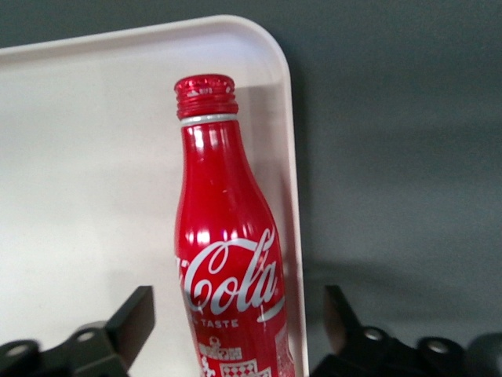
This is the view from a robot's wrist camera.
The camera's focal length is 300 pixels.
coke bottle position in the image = (227,259)
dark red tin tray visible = N
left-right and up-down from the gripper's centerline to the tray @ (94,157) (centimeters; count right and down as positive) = (-9.0, -6.8)
